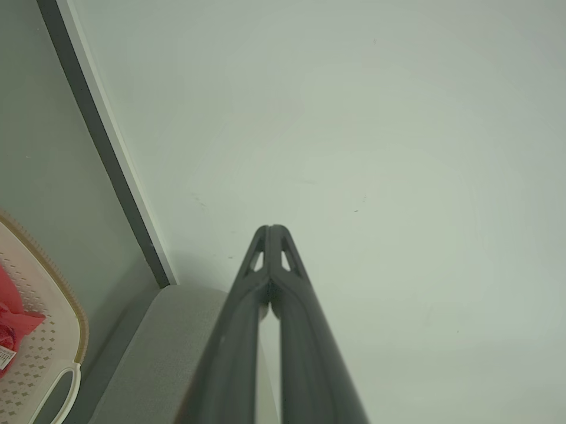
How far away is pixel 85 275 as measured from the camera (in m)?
0.595

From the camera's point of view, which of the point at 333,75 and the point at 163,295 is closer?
the point at 333,75

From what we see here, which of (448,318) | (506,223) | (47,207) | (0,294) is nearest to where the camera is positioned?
(0,294)

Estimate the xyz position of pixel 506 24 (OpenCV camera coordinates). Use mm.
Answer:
(377, -317, 490)

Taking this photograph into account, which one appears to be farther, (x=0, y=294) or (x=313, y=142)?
(x=313, y=142)

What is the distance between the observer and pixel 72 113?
0.591 m

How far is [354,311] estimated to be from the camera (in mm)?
840

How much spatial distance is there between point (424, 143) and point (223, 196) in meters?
0.443

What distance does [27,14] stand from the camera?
493 millimetres

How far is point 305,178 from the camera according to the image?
2.112 feet

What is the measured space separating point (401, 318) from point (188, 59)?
0.859 m

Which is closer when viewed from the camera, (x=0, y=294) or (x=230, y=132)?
(x=0, y=294)

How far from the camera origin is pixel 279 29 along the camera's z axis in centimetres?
50.7

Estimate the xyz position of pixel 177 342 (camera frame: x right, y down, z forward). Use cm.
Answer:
(-22.6, 28.3, 59.2)

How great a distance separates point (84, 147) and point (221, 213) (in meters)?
0.341

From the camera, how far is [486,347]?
846 millimetres

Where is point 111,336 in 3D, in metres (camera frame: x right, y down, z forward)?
(-0.409, 0.299, 0.644)

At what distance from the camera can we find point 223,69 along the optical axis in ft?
1.768

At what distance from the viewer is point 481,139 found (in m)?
0.588

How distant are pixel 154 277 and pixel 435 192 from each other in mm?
793

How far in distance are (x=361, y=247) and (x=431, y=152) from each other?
26.8cm

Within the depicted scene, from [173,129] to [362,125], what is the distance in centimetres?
38.9

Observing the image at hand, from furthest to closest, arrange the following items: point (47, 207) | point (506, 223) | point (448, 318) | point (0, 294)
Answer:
point (448, 318)
point (506, 223)
point (47, 207)
point (0, 294)
